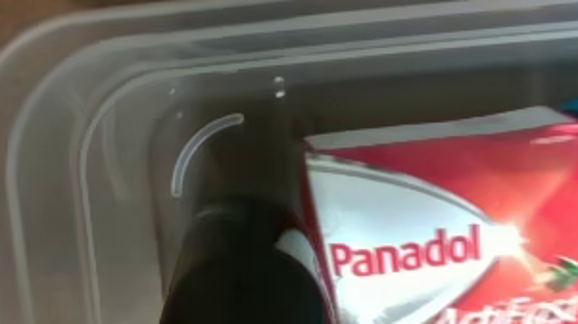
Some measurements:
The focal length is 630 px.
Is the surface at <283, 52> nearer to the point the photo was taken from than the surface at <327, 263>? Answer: No
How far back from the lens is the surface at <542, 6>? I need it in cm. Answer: 19.0
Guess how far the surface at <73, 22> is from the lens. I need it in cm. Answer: 17.9
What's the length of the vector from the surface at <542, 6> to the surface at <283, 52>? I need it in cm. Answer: 7.5
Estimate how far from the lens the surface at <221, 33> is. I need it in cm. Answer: 18.2
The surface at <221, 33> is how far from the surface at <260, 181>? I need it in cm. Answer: 4.4
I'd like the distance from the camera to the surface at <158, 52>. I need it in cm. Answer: 18.0
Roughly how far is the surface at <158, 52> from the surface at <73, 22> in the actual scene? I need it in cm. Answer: 2.6
